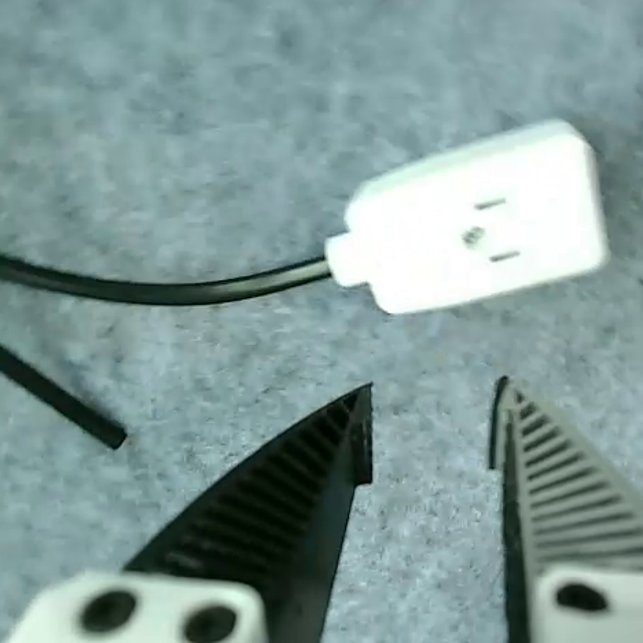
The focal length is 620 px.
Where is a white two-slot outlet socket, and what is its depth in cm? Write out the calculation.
Pixel: (473, 221)
Opposite edges: (327, 258), (598, 188)
Span in pixels = √((598 − 327)² + (258 − 188)²) = 280 px
Actual span ≈ 5.9 cm
Distance from the camera = focal length × actual span ÷ span in pixels = 620 × 5.9 ÷ 280 = 13.1 cm
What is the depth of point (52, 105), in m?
0.124
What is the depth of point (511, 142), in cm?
12.8
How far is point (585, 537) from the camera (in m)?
0.086
